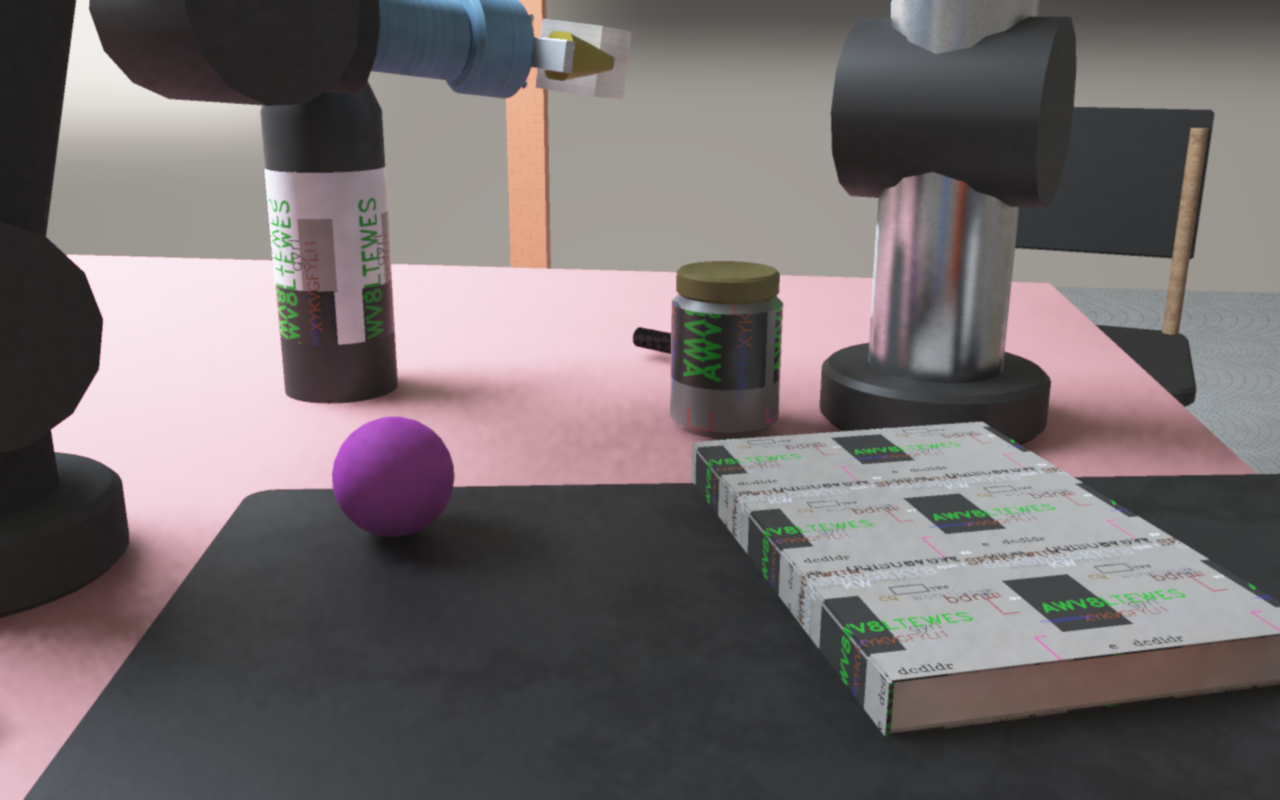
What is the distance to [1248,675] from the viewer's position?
0.42 m

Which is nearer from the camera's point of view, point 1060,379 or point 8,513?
point 8,513

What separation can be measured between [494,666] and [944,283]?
372 millimetres

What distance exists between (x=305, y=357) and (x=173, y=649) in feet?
1.10

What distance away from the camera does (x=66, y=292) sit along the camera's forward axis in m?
0.47

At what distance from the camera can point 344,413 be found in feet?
2.43

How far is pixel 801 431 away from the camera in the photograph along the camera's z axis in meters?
0.71

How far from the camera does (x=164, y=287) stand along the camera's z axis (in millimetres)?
1124

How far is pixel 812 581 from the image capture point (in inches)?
17.95

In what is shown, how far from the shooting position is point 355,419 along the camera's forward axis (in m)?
0.73

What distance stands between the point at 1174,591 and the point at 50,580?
0.46m

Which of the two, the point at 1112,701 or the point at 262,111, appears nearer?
the point at 1112,701

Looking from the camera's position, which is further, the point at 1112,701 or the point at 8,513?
the point at 8,513

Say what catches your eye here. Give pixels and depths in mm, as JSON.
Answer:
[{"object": "book", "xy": [980, 577], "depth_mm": 460}, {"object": "ball", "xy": [393, 476], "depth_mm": 518}]

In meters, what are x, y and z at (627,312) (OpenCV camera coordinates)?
(-0.011, -0.078, 1.028)

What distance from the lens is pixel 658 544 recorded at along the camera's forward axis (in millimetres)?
541

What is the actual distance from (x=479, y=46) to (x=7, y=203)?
280 millimetres

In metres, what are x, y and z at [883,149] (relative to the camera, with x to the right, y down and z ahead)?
(0.139, -0.143, 0.658)
